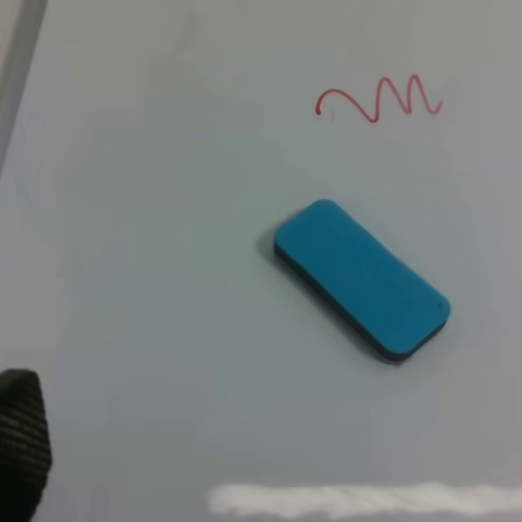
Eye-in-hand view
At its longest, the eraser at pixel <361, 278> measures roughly 11.0 cm.
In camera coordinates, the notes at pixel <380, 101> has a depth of 47.4 cm.
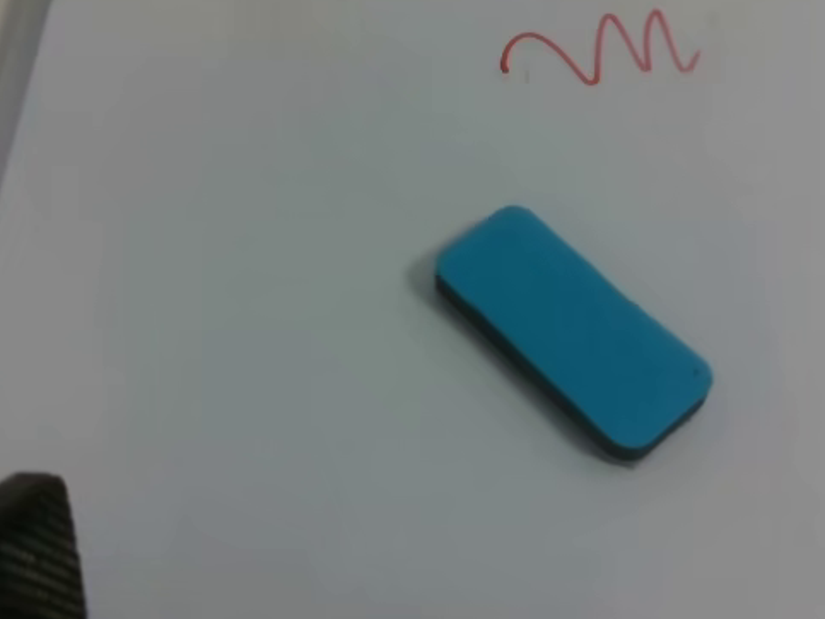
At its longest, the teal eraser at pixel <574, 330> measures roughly 11.0 cm.
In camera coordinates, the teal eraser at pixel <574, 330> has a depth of 38.1 cm.
